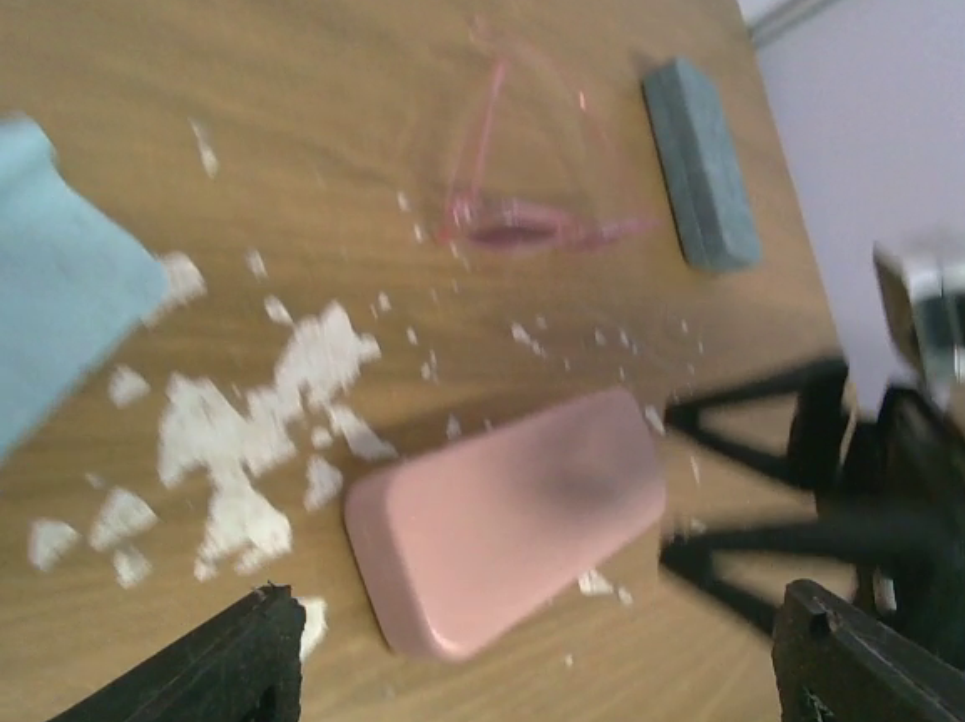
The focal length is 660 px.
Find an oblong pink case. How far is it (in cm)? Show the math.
Location: (474, 532)
Endpoints: (480, 436), (542, 603)
Apparent size = √((542 - 480)² + (603 - 436)²) = 178 px
True size ≈ 6.7 cm
Distance from the camera = focal length × true size / apparent size = 660 × 6.7 / 178 = 24.8 cm
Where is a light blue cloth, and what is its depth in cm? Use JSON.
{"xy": [79, 283], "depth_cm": 18.8}
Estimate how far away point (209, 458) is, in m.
0.203
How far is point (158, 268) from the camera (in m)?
0.206
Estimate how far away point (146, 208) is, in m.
0.208
